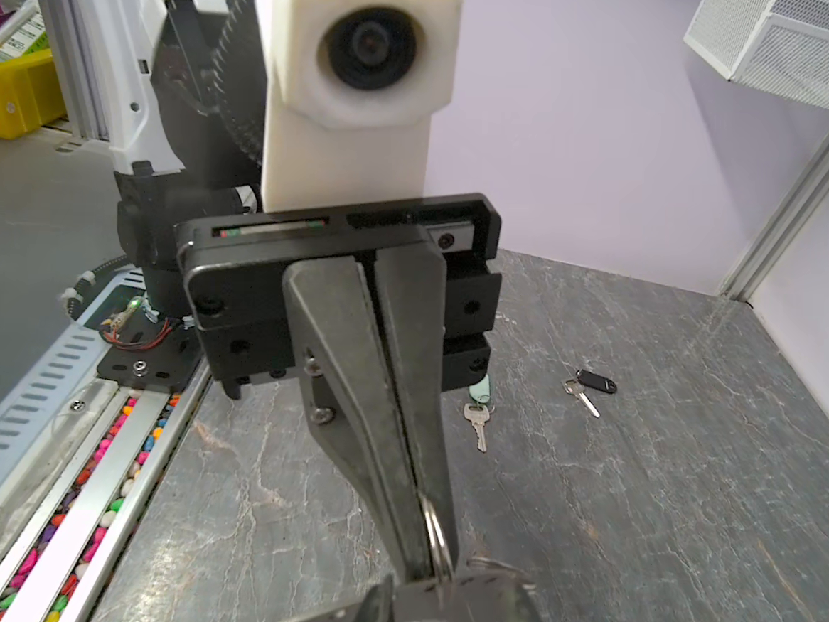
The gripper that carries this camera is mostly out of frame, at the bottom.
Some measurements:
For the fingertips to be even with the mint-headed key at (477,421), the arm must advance 320 mm.
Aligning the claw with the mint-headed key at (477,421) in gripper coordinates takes 37 mm to the right and 188 mm down.
